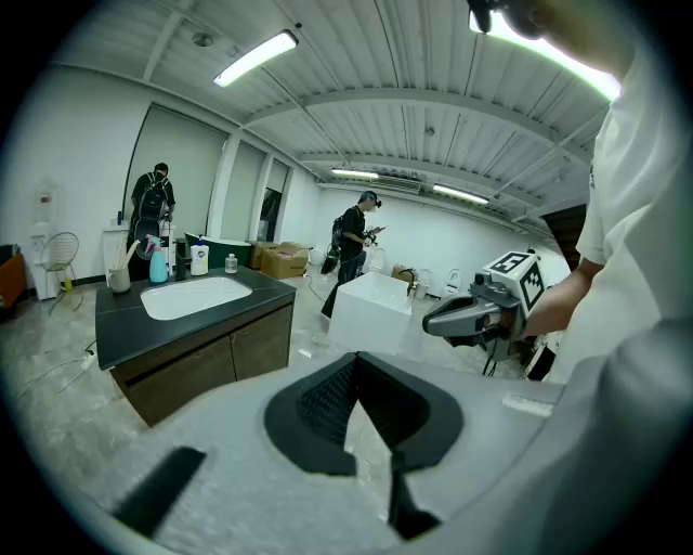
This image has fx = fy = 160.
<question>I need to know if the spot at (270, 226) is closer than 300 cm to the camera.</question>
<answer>No.</answer>
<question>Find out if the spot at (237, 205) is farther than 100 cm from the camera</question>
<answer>Yes.</answer>
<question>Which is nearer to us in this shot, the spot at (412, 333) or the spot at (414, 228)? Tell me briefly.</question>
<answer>Looks like the spot at (412, 333).</answer>
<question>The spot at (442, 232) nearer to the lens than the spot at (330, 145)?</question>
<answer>No.</answer>
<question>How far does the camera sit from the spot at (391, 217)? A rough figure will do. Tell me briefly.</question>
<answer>Looks like 445 cm.</answer>
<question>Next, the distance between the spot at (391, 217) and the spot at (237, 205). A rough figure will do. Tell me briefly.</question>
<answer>Best guess: 389 cm.</answer>
